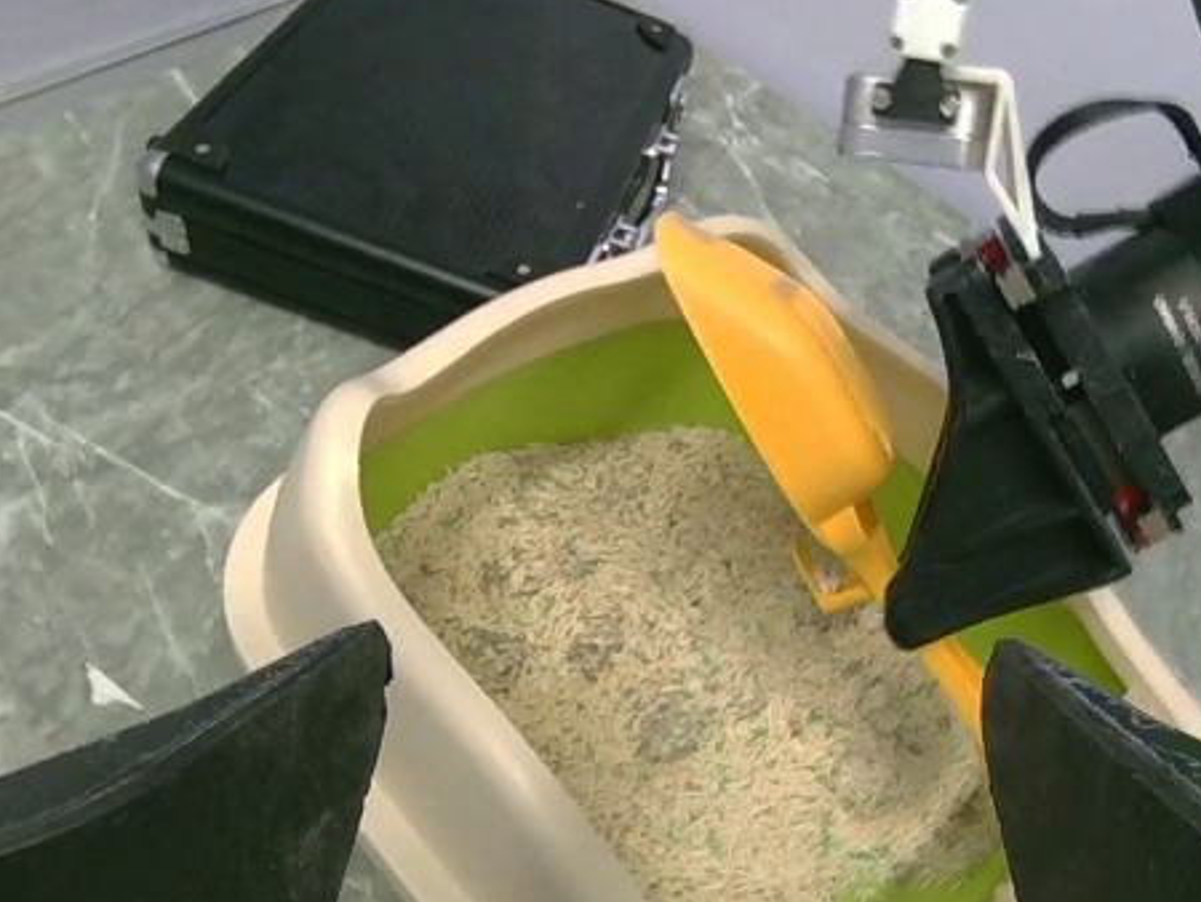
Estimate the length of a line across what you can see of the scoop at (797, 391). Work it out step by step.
True span ≈ 11.7 cm
Edge pixels: (728, 240), (885, 584)
Apparent span = √((885 − 728)² + (584 − 240)²) = 378 px
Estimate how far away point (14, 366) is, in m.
0.465
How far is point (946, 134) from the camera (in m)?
0.282
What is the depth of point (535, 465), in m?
0.477
